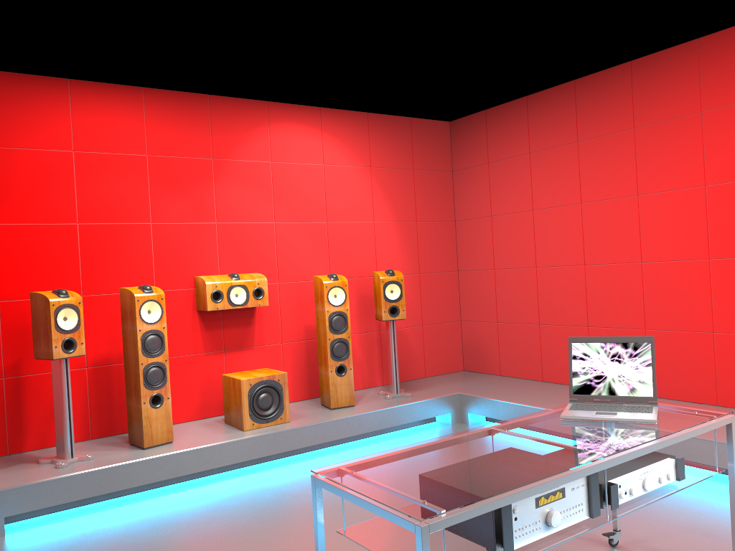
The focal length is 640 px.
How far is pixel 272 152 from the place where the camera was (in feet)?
17.2

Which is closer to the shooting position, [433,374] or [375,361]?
[375,361]

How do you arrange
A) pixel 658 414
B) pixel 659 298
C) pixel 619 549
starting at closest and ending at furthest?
1. pixel 658 414
2. pixel 619 549
3. pixel 659 298

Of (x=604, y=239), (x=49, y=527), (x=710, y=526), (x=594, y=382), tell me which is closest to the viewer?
(x=594, y=382)

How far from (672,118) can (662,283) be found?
1176mm

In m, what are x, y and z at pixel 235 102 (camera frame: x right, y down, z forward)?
(-1.06, -1.38, 5.07)

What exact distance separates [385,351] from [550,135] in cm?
237

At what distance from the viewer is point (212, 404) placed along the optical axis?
4902mm

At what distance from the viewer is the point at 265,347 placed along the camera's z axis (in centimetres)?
516

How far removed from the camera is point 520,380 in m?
5.68

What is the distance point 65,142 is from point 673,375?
15.0ft

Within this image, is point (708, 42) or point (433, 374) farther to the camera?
point (433, 374)

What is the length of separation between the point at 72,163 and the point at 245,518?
8.73 ft

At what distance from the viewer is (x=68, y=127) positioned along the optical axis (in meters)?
4.38

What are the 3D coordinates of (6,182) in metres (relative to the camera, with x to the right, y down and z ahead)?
(-2.36, -0.61, 4.15)

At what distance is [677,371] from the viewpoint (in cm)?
455

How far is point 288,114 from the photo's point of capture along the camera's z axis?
5339mm

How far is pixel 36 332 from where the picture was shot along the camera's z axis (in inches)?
152

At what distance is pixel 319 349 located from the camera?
16.7 ft

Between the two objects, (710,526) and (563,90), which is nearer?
(710,526)

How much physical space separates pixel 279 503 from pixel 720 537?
7.39 feet

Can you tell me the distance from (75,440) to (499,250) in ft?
12.5

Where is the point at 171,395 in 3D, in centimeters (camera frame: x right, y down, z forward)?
(-145, 89, 473)
